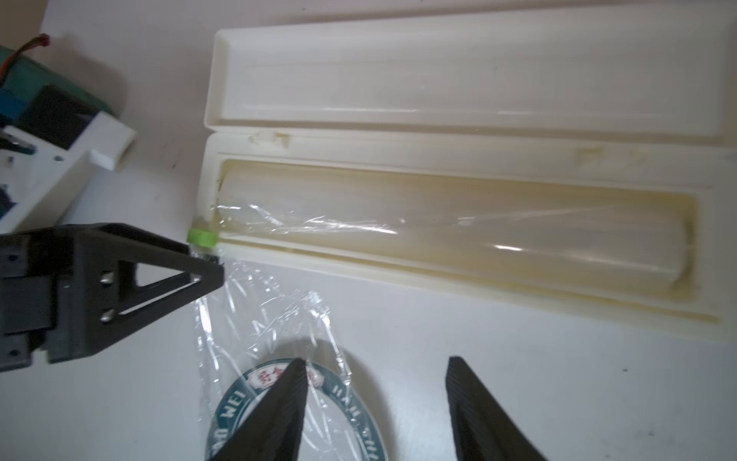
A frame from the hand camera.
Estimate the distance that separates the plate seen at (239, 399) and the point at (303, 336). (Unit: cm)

~9.0 cm

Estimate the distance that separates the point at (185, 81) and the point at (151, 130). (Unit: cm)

~7.0 cm

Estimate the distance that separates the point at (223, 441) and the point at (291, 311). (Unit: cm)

~13.9 cm

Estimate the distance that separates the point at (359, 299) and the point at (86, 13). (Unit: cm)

~53.4 cm

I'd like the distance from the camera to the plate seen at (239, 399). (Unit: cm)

~25.8 cm

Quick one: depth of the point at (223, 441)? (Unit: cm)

~25.7 cm

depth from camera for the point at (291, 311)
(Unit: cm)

~25.6 cm

